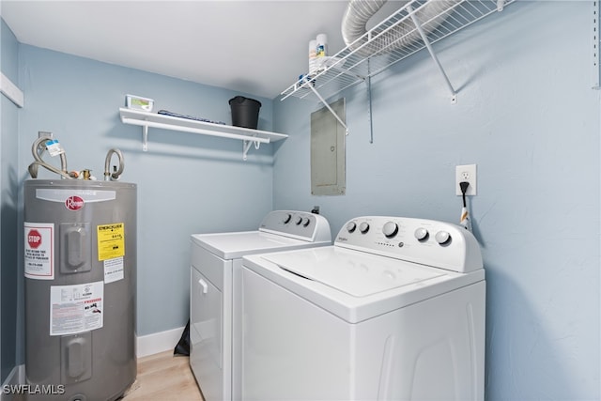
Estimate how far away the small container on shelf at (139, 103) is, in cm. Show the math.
Opposite edges: (125, 100), (154, 105)
True size ≈ 19.3 cm
Size in pixels = √((154 - 125)² + (105 - 100)²) = 29 px
Focal length ≈ 270 px
Distance from the camera = focal length · true size / size in pixels = 270 · 19.3 / 29 = 179.7 cm
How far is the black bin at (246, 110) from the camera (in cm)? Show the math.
Opposite edges: (244, 96), (244, 128)
True size ≈ 25.9 cm
Size in pixels = 128 - 96 = 32 px
Distance from the camera = focal length · true size / size in pixels = 270 · 25.9 / 32 = 218.5 cm
